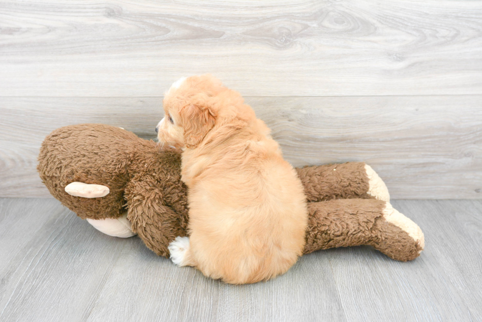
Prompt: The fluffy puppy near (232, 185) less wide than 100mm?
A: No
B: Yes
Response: A

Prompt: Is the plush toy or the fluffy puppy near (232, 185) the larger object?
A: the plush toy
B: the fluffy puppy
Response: A

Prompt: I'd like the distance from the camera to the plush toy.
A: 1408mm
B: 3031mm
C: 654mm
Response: C

